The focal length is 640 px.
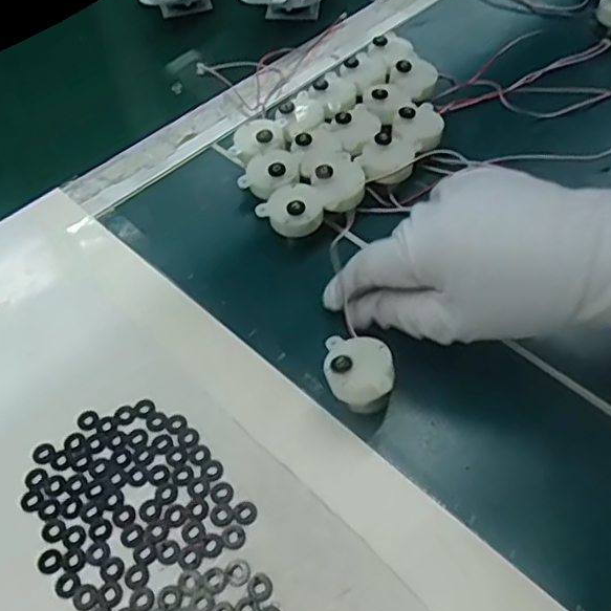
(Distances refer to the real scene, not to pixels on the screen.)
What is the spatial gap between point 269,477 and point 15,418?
13.3cm

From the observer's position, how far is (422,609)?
26.2cm

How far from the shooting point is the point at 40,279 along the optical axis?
0.37m

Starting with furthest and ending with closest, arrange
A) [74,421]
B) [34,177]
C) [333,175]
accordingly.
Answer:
[34,177] > [333,175] > [74,421]

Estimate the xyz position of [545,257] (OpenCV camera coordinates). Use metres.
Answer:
(0.102, -0.021, 0.275)

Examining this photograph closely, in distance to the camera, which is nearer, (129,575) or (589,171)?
(129,575)

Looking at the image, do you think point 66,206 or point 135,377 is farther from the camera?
point 66,206

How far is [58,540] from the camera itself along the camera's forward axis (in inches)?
11.06

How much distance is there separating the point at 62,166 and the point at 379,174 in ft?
2.49

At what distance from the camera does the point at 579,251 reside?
271 millimetres

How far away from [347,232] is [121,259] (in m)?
0.14

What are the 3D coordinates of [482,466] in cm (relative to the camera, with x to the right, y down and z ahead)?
(8.3, 7.6, 30.1)

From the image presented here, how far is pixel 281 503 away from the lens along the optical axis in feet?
0.95

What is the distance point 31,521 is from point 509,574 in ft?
0.69

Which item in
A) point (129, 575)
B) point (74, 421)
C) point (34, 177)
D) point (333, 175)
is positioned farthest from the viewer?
point (34, 177)

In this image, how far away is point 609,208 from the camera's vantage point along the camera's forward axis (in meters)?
0.28

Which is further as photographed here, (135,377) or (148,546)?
(135,377)

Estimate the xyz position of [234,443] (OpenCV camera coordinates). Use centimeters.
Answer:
(-3.5, 6.7, 30.7)

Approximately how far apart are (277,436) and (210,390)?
4.3cm

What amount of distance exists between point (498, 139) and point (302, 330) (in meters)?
0.20

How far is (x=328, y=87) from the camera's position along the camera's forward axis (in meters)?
0.43

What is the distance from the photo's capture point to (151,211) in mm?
405

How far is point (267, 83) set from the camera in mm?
481
